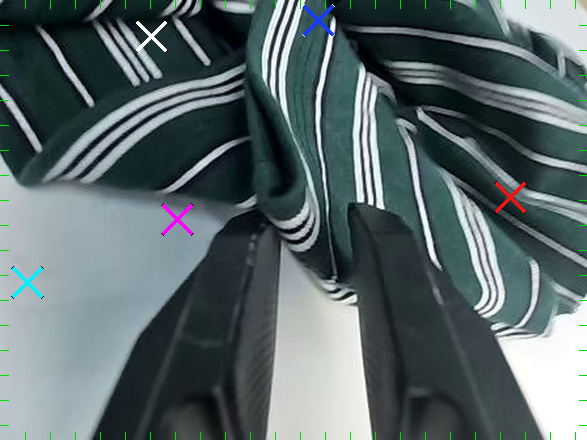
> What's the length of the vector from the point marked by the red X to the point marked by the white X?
around 14.2 cm
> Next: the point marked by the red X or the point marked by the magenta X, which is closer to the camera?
the point marked by the magenta X
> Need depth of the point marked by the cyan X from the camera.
around 10.4 cm
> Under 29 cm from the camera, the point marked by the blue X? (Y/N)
Y
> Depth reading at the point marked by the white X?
around 13.7 cm
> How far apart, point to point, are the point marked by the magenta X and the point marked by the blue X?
around 8.2 cm
